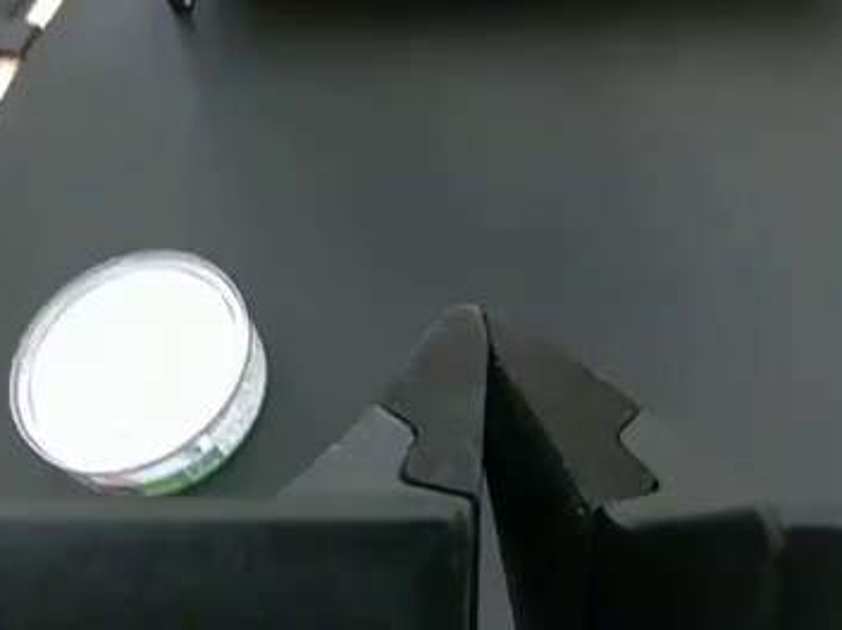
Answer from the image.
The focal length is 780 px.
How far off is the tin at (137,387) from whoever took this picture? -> Around 26.6 centimeters.
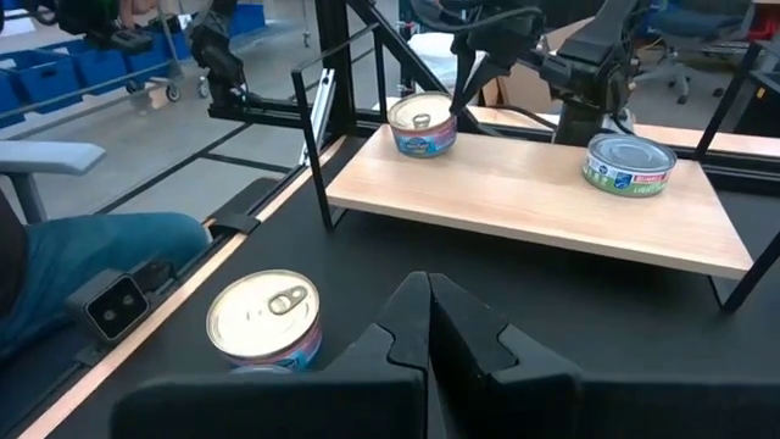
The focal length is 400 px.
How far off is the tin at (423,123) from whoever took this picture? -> Around 47.2 centimeters.
